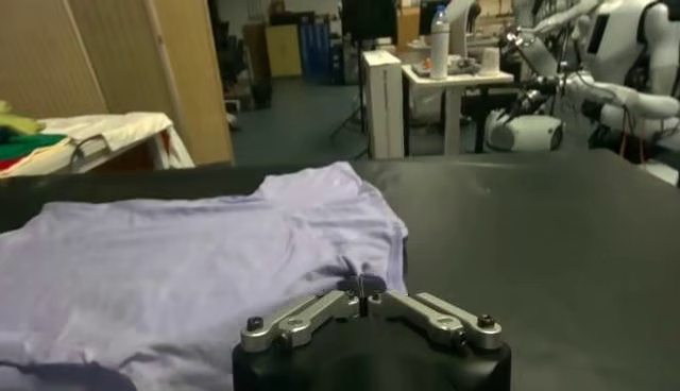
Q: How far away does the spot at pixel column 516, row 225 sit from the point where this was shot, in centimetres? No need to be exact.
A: 39
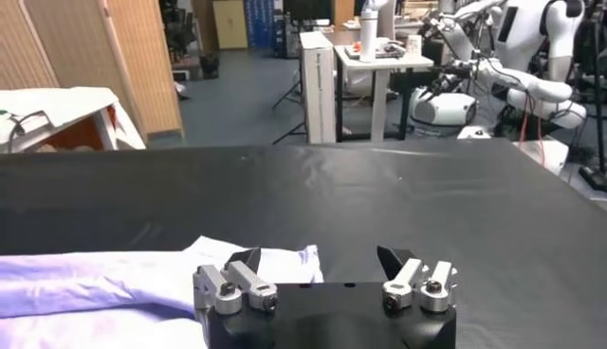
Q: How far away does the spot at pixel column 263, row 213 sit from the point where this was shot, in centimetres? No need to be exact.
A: 44
